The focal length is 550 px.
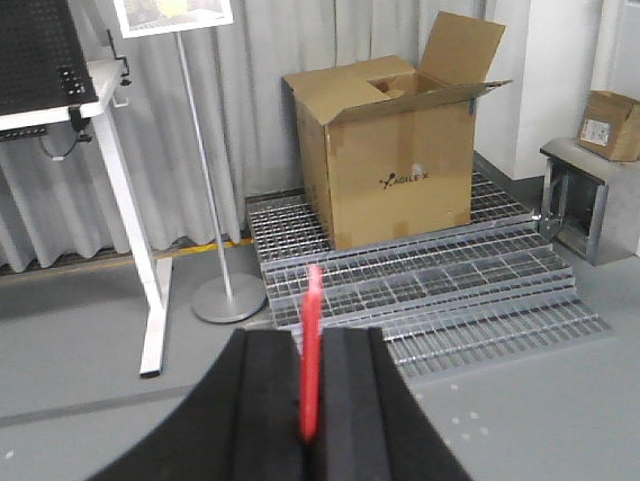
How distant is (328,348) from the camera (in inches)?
3.96

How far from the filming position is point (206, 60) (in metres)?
1.936

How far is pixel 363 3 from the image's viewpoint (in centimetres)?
207.0

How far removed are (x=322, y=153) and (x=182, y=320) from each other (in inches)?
29.34

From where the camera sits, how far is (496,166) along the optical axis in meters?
2.497

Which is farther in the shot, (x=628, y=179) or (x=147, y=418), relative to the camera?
(x=628, y=179)

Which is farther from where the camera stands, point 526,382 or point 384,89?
point 384,89

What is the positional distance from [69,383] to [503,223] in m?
1.481

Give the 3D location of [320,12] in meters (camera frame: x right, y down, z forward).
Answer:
(0.000, -0.843, 2.043)

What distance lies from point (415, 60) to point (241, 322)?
4.029ft

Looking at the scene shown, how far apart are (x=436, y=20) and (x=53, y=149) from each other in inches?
57.03

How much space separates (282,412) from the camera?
9.0cm

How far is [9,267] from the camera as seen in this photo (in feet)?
7.422

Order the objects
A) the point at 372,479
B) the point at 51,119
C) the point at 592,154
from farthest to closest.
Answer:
1. the point at 592,154
2. the point at 51,119
3. the point at 372,479

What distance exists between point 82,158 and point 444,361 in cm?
147.2

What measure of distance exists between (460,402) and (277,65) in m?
1.361

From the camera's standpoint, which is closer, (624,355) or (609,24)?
(624,355)

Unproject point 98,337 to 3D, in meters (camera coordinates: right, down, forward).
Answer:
(-0.741, 0.323, 1.862)

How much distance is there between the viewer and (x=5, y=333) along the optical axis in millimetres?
1911

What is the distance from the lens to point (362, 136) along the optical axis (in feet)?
5.374

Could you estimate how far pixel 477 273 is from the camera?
178.5 cm

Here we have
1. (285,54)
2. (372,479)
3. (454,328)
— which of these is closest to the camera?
(372,479)

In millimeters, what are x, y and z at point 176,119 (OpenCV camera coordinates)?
(-532, -446, 2037)
